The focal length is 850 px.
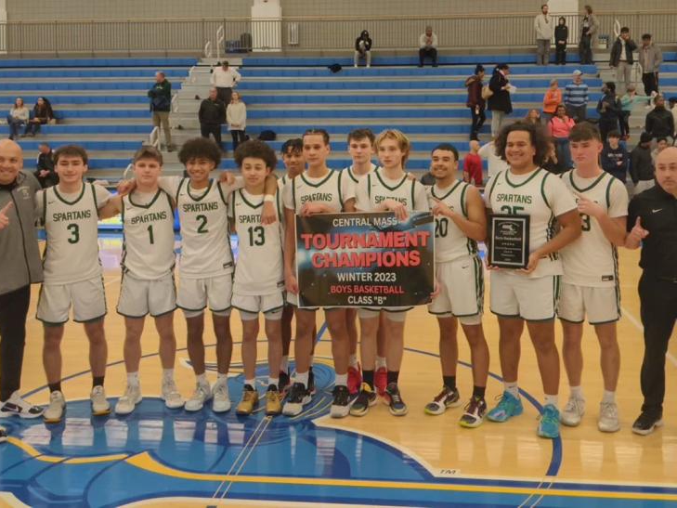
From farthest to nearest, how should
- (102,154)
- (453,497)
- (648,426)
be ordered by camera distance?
(102,154)
(648,426)
(453,497)

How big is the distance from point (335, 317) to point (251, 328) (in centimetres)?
56

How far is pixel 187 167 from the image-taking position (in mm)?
5706

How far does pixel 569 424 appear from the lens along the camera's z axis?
17.4ft

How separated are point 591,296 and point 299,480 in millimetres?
2027

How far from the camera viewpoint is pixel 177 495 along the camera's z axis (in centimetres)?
442

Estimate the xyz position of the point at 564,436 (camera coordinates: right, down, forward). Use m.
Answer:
(1.37, 1.11, 5.15)

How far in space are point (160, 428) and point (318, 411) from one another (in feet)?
3.34

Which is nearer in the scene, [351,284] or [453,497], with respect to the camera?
[453,497]

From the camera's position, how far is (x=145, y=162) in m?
5.44

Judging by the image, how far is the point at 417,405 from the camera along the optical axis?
19.0ft

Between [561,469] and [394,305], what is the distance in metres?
1.42

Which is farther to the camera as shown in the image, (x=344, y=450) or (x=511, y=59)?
(x=511, y=59)

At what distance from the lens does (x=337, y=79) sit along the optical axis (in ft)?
70.6

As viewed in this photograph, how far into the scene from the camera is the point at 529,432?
17.2 feet

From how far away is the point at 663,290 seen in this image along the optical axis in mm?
4816

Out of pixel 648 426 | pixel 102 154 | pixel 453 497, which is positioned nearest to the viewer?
pixel 453 497

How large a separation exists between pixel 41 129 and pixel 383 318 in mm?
16283

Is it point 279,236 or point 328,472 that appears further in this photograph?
point 279,236

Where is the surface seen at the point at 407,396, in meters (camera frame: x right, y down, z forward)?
(0.49, 1.00, 6.02)

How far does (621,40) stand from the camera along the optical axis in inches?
726

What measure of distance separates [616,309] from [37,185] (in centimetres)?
370

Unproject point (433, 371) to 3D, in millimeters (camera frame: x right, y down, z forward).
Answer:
(741, 915, 6664)
